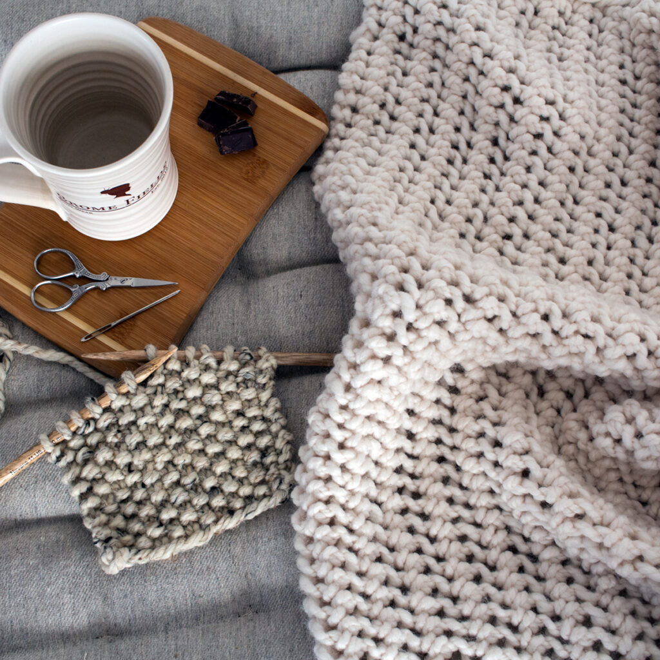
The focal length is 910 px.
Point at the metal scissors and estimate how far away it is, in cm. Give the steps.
Pixel: (86, 287)
Edges: (33, 287), (176, 283)
Span in pixels = √((176 − 33)² + (287 − 283)²) = 143 px
Actual span ≈ 9.9 cm
Depth = focal length × actual span / span in pixels = 910 × 9.9 / 143 = 63.0 cm
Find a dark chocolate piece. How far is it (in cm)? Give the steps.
Pixel: (216, 117)
Edges: (197, 117), (240, 117)
Span in pixels = 240 − 197 = 43 px
Actual span ≈ 3.1 cm
Depth = focal length × actual span / span in pixels = 910 × 3.1 / 43 = 65.6 cm
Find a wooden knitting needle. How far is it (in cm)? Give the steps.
Pixel: (219, 354)
Edges: (80, 356), (334, 358)
Span in pixels = √((334 − 80)² + (358 − 356)²) = 254 px
Actual span ≈ 17.8 cm
Depth = focal length × actual span / span in pixels = 910 × 17.8 / 254 = 63.8 cm
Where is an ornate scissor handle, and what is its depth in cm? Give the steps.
Pixel: (71, 287)
Edges: (31, 300), (107, 285)
Span in pixels = √((107 − 31)² + (300 − 285)²) = 77 px
Actual span ≈ 5.4 cm
Depth = focal length × actual span / span in pixels = 910 × 5.4 / 77 = 63.8 cm
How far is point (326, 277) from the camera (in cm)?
67.3
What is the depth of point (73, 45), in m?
0.57
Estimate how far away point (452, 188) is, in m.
0.65
